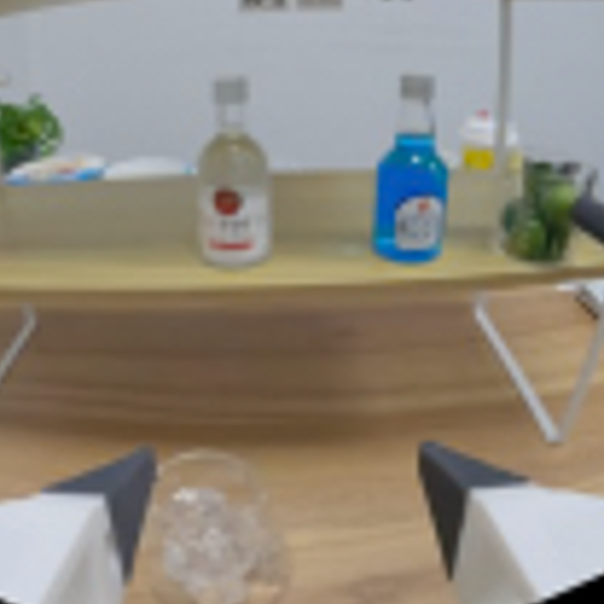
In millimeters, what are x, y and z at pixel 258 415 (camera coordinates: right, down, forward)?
(-34, 92, 401)

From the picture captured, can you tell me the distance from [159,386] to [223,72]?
175.9 cm

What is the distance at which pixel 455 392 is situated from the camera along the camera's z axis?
1.374ft

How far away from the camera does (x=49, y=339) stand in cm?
47.7

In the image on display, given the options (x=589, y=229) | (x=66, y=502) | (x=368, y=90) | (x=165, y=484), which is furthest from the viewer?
(x=368, y=90)

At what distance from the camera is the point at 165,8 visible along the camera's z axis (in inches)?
67.39

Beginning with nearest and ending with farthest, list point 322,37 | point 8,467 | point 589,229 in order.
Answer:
point 589,229, point 8,467, point 322,37

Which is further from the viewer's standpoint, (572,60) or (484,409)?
(572,60)

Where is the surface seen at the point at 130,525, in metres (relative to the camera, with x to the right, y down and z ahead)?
(-0.040, 0.056, 0.110)

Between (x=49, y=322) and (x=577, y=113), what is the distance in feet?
7.862

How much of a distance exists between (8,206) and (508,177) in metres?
0.376

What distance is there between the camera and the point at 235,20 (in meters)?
1.762

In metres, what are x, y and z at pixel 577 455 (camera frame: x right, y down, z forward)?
(0.213, 0.129, 0.341)

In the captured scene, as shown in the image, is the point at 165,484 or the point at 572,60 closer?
the point at 165,484

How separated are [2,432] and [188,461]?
0.688 ft

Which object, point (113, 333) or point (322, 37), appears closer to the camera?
point (113, 333)

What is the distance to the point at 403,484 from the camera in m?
0.337

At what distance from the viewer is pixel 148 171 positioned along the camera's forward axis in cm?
66.1

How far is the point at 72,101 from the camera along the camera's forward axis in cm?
187.0

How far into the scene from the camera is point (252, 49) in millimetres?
1828

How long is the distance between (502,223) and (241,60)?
185.1 centimetres

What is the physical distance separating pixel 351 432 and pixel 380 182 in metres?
0.204

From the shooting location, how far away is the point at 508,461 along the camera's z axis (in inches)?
13.63
